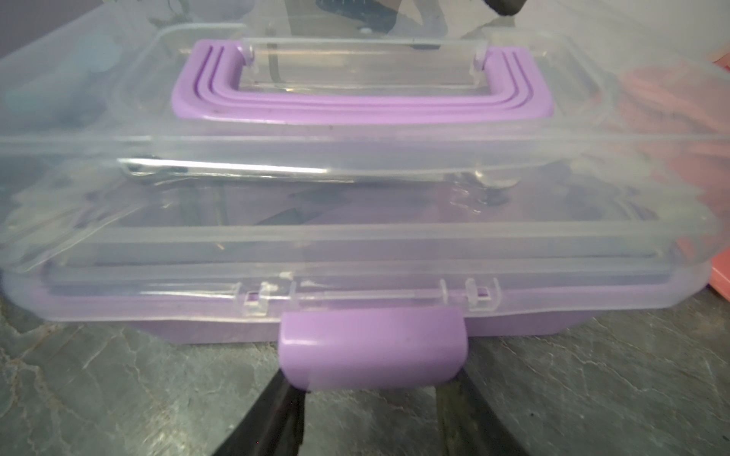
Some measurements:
Where does the purple latch at [323, 360] sit relative to the end effector, in its frame, along all three axes (cm)?

left by 1.1cm, up by 3.0cm, back by 1.9cm

